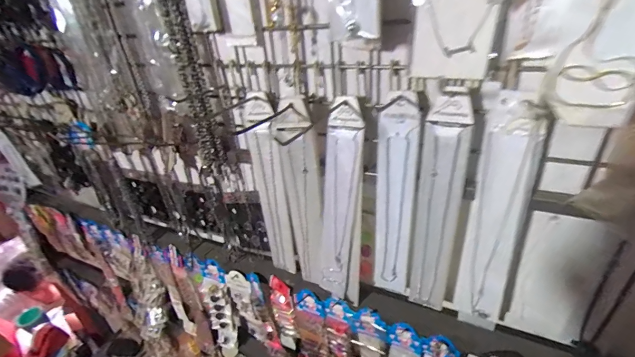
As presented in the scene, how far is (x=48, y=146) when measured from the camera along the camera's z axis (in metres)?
0.71

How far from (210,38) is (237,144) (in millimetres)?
137

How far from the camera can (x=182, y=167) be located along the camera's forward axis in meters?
0.54

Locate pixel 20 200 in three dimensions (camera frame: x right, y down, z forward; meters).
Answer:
(-0.834, 0.063, 0.910)

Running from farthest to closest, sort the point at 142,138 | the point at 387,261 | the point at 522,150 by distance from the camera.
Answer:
the point at 142,138, the point at 387,261, the point at 522,150

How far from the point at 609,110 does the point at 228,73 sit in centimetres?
37.0

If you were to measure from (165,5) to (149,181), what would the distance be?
0.39 m

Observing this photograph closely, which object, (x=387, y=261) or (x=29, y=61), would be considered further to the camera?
(x=29, y=61)

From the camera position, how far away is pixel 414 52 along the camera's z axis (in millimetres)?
279

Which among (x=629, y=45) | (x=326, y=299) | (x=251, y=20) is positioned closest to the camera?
(x=629, y=45)

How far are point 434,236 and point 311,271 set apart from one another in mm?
185

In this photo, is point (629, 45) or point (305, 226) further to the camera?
point (305, 226)

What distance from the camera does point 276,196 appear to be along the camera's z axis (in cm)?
45.4

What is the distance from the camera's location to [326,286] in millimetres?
458

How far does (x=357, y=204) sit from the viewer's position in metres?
0.39

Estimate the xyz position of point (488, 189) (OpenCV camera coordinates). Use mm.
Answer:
(163, 11, 309)

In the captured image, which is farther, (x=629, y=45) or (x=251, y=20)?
(x=251, y=20)

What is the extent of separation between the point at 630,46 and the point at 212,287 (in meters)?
0.61

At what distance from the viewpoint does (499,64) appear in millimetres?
267

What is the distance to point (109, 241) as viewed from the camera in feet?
2.41

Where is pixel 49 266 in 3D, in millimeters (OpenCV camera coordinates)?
(-830, 272, 1004)

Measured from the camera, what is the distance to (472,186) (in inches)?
12.62

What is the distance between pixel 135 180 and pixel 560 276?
70.3 centimetres
